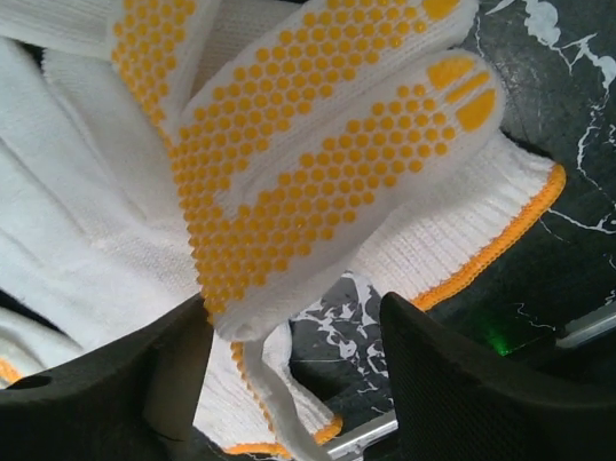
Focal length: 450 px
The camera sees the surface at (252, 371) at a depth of 14.4 cm.
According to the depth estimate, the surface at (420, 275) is 16.8 cm from the camera.
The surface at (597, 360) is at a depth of 20.2 cm.
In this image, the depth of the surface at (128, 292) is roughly 18.3 cm.
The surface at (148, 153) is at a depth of 15.2 cm.
